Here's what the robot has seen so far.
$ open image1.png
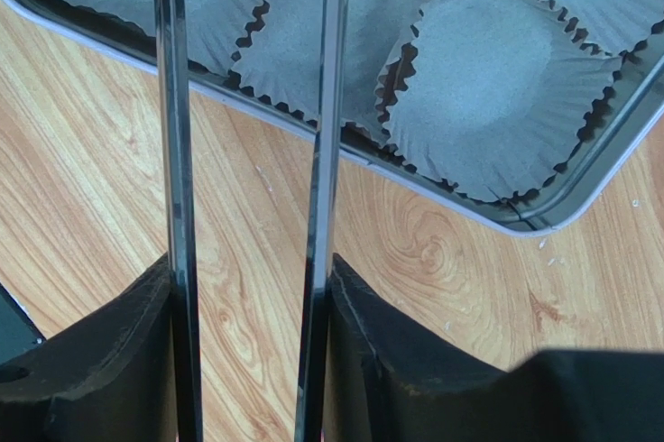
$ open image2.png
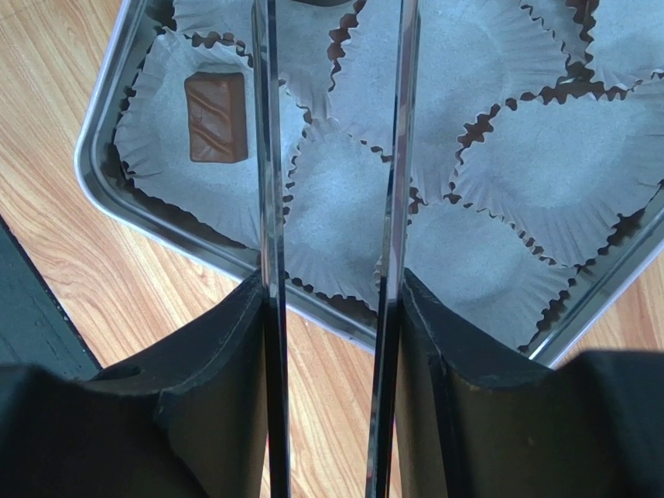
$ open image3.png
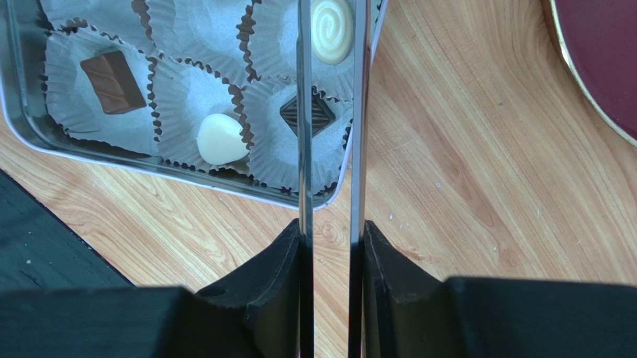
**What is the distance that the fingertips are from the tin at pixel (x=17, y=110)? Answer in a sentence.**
The separation between the fingertips and the tin at pixel (x=17, y=110) measures 7.1 inches.

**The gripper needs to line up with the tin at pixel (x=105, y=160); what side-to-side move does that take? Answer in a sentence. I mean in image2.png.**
Seen from the wrist camera, the tin at pixel (x=105, y=160) is offset from the fingertips by 3.2 inches to the left.

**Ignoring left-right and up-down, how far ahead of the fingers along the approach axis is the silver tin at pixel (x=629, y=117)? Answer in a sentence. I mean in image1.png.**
The along-axis distance from the fingertips to the silver tin at pixel (x=629, y=117) works out to 1.7 inches.

